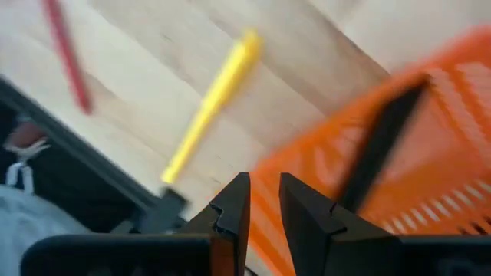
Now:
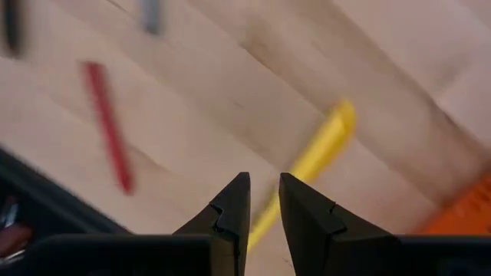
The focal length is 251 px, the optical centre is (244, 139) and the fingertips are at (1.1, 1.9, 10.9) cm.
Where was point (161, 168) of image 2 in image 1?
[112, 94]
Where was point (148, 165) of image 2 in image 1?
[104, 92]
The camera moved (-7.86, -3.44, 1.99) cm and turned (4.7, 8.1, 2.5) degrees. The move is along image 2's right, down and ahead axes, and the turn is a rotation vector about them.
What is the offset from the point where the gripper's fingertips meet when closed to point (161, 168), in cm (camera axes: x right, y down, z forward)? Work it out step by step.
Match in image 1: (112, 94)
Lens distortion: small
With the camera's turn undone = (112, 94) rotated by (-4.7, -8.1, -2.5) degrees = (63, 119)
Shift in x = 63 − 161 = -98 px
Pixels from centre = 63 − 244 = -181 px
Depth = (focal length × move right − pixels from centre × move ahead) / shift = (251 × (-7.86) − (-181) × 1.99) / (-98) = (-1972.86 − (-360.19)) / (-98) = -1612.67 / (-98) = 16.5 cm
Right of the camera = (x − centre x) × depth / focal length = (161 − 244) × 16.5 / 251 = -5.5 cm
Down from the camera = (y − centre y) × depth / focal length = (168 − 139) × 16.5 / 251 = 1.9 cm
Offset = (right, down, depth) − fingertips = (-5.5, 1.9, 16.5) − (1.1, 1.9, 10.9) = (-6.6, 0.0, 5.6) cm
Between the fingers? no
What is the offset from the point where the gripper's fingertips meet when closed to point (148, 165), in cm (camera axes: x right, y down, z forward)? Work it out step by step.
Match in image 1: (104, 92)
Lens distortion: small
With the camera's turn undone = (104, 92) rotated by (-4.7, -8.1, -2.5) degrees = (53, 117)
Shift in x = 53 − 148 = -95 px
Pixels from centre = 53 − 244 = -191 px
Depth = (focal length × move right − pixels from centre × move ahead) / shift = (251 × (-7.86) − (-191) × 1.99) / (-95) = (-1972.86 − (-380.09)) / (-95) = -1592.77 / (-95) = 16.8 cm
Right of the camera = (x − centre x) × depth / focal length = (148 − 244) × 16.8 / 251 = -6.4 cm
Down from the camera = (y − centre y) × depth / focal length = (165 − 139) × 16.8 / 251 = 1.7 cm
Offset = (right, down, depth) − fingertips = (-6.4, 1.7, 16.8) − (1.1, 1.9, 10.9) = (-7.5, -0.2, 5.9) cm
Between the fingers? no
